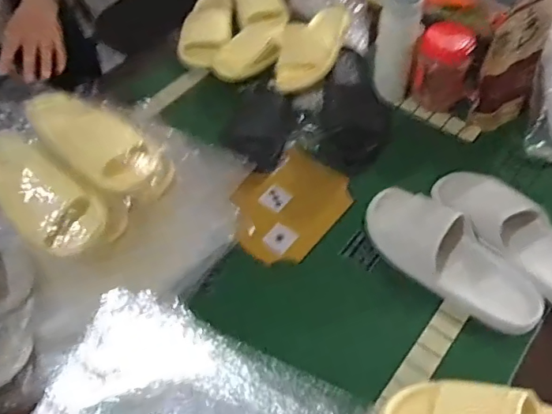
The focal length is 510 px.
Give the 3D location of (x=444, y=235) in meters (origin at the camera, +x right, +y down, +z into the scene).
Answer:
(0.240, 0.040, 0.714)

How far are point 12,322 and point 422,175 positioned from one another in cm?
65.7

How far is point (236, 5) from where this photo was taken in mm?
1179

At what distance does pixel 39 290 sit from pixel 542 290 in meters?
0.71

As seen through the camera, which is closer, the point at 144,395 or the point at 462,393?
the point at 462,393

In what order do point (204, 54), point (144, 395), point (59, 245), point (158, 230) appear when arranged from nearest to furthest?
point (144, 395) < point (59, 245) < point (158, 230) < point (204, 54)

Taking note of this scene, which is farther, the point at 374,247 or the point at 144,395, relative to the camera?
the point at 374,247

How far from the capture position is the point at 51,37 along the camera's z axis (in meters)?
0.82

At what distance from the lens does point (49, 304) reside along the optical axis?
71.4cm

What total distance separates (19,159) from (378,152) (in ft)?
1.85

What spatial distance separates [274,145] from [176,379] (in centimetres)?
43.1

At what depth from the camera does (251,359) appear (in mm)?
650

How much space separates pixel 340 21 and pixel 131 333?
0.71m

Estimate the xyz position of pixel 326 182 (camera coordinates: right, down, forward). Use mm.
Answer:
(87, -43, 864)

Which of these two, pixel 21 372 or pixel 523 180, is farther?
pixel 523 180

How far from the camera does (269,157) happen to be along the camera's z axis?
893 millimetres

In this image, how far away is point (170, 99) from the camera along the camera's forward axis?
0.97 meters

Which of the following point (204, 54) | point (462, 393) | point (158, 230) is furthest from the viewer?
point (204, 54)

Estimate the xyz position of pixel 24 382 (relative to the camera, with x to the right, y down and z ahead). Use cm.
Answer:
(-31.9, 22.2, 65.6)

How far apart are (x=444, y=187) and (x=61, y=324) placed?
23.76 inches

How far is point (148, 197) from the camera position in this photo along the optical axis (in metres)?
0.80

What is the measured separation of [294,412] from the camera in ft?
2.01

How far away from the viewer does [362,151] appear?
0.86 meters
